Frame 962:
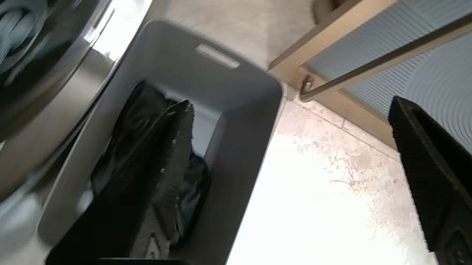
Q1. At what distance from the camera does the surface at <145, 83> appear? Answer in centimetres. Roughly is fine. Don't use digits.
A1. sixty-five centimetres

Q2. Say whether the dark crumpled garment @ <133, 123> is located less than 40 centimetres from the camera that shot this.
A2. no

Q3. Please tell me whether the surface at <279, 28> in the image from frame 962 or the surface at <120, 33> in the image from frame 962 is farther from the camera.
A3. the surface at <279, 28> in the image from frame 962

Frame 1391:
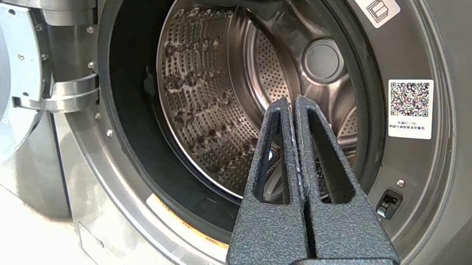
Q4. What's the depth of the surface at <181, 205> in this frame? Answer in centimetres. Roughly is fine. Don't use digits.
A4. fifty-six centimetres

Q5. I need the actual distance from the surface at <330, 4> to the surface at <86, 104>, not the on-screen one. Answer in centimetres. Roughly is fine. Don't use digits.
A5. forty-three centimetres

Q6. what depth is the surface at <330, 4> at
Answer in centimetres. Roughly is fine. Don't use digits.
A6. thirty-one centimetres

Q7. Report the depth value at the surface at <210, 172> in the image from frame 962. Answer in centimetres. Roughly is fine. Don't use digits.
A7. seventy-three centimetres

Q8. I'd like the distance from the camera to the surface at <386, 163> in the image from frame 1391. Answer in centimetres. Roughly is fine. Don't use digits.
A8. thirty-two centimetres

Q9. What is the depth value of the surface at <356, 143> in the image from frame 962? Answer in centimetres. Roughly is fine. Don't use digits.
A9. ninety-nine centimetres

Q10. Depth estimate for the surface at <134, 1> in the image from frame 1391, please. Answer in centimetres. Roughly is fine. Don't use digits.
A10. forty-six centimetres

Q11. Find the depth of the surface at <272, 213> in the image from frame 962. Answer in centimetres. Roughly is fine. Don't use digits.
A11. eighty-seven centimetres

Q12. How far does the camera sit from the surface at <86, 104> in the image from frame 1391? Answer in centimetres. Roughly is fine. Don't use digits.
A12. fifty-five centimetres

